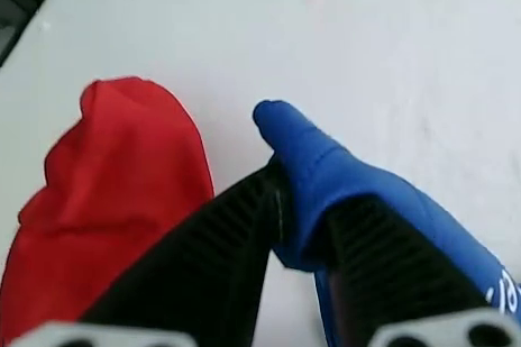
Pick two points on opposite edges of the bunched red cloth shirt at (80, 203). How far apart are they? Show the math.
Physical size ≈ 16.9 cm
Opposite edges: (4, 273), (184, 110)
Size in the image = √((184 − 4)² + (273 − 110)²) = 243 px
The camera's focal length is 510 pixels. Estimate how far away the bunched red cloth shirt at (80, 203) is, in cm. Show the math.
Depth = focal length × physical size ÷ size in the image = 510 × 16.9 ÷ 243 = 35.5 cm
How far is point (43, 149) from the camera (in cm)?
43.3
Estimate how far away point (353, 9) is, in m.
0.43
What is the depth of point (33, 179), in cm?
41.8
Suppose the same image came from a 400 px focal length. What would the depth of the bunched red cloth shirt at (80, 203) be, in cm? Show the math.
Depth = focal length × physical size ÷ size in the image = 400 × 16.9 ÷ 243 = 27.8 cm
